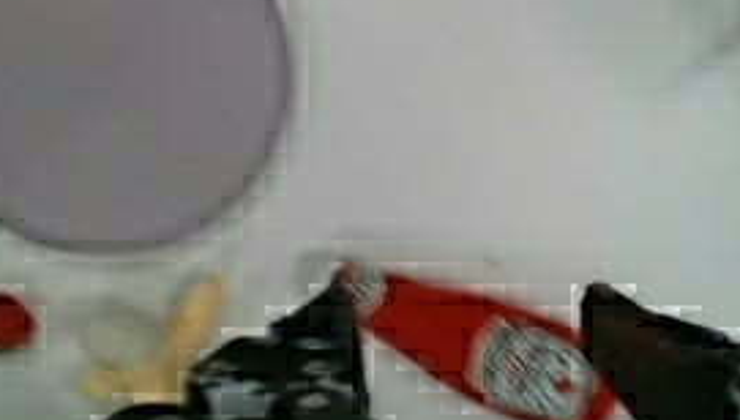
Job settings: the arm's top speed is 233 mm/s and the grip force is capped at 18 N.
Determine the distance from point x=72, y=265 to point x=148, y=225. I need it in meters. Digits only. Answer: 0.067
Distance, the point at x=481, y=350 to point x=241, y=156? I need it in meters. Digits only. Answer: 0.207
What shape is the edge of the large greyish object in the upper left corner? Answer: Rounded, like a circle
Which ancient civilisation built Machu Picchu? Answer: The Inca
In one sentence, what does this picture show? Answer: A blurry close-up shows dark gripper fingers around a red item with a pale label on a whitish surface, with a greyish disc and a yellowish object nearby.
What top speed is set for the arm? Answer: 233 mm/s
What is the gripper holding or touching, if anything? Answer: It appears to have a red object with a pale printed label between its fingers.
